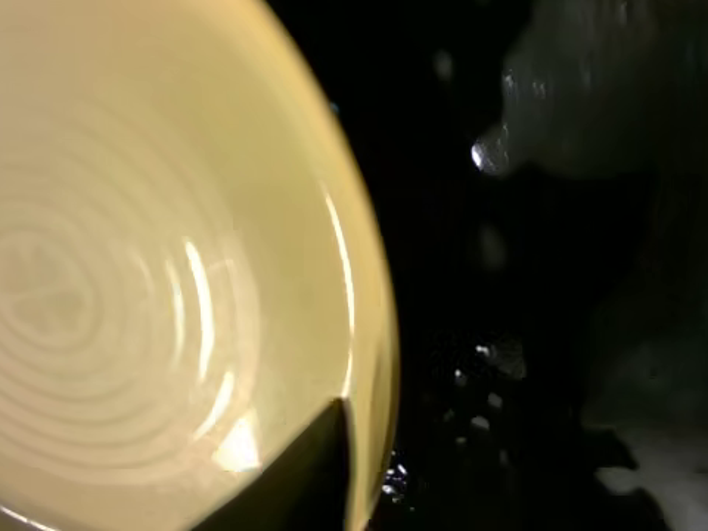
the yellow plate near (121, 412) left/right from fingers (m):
0.079 left
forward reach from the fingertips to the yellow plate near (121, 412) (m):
0.024
